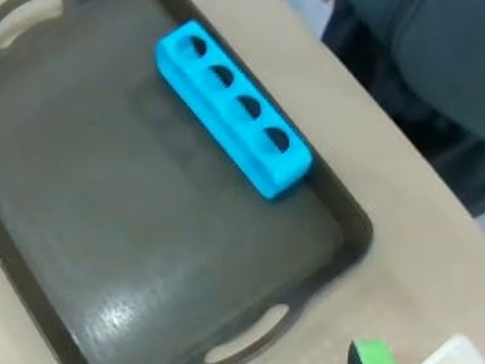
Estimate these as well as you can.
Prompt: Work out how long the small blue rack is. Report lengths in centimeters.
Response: 17.4

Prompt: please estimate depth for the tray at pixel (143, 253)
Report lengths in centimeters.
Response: 58.1

